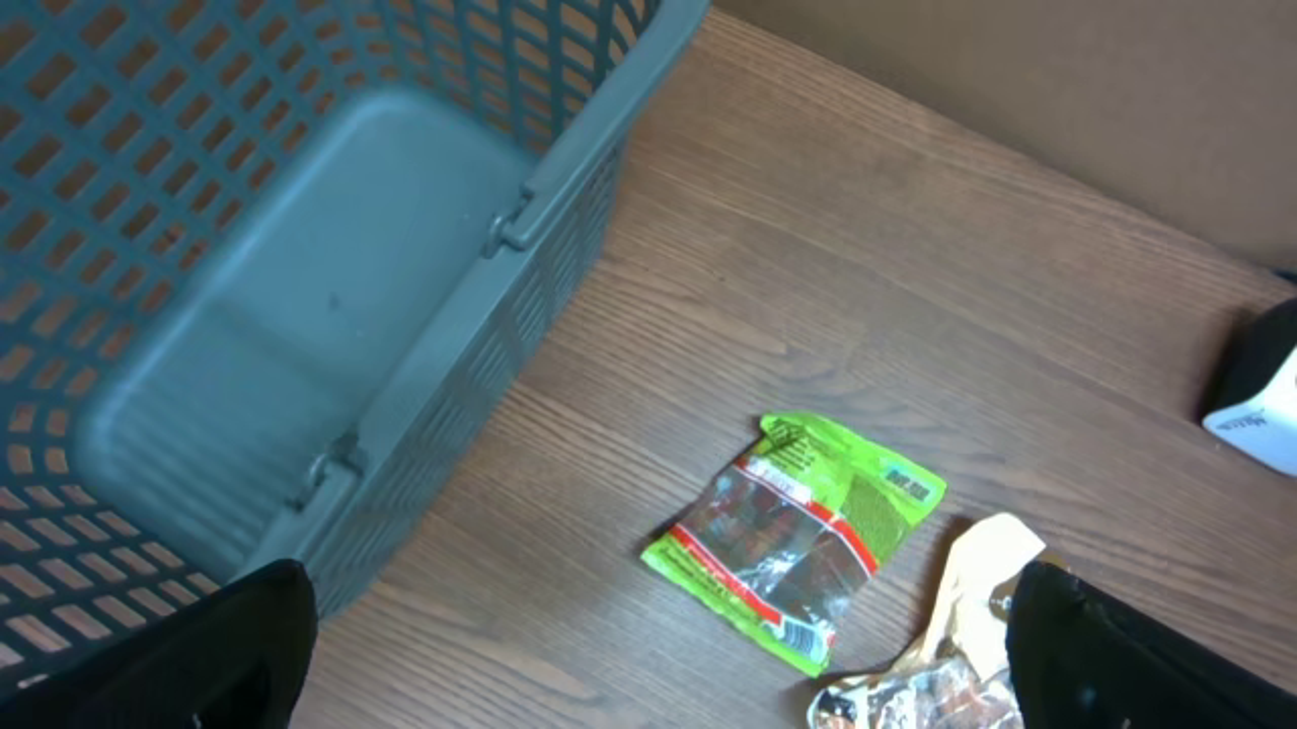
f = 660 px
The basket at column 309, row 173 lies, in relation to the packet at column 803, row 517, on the left side of it in the image.
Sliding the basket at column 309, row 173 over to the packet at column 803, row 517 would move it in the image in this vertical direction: down.
